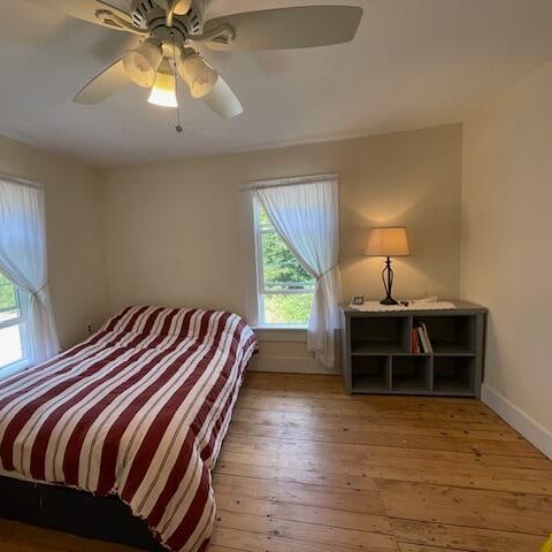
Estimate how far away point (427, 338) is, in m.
2.508
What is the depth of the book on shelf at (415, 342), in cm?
251.2
